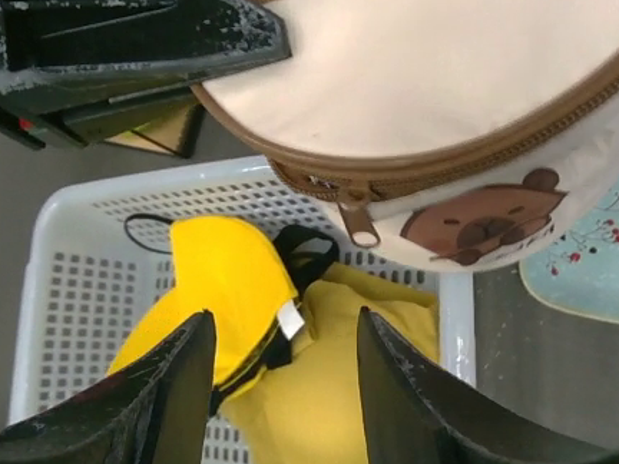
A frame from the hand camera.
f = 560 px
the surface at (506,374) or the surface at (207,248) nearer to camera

surface at (506,374)

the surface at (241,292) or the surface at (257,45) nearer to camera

surface at (257,45)

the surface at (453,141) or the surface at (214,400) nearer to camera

surface at (453,141)

